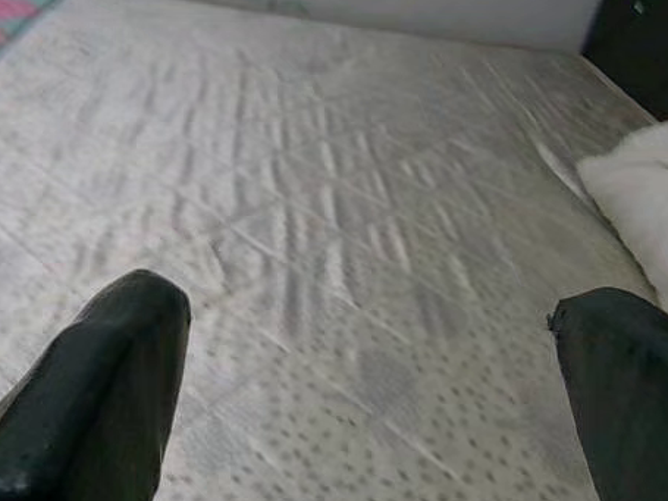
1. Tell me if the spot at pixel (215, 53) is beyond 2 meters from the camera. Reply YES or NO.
NO
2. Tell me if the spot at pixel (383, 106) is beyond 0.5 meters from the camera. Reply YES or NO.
YES
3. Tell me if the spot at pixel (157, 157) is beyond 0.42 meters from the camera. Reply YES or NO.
YES
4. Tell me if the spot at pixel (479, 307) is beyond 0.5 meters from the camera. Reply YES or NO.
YES
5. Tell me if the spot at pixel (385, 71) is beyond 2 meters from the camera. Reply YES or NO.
NO
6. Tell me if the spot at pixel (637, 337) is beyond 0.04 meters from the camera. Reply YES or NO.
YES
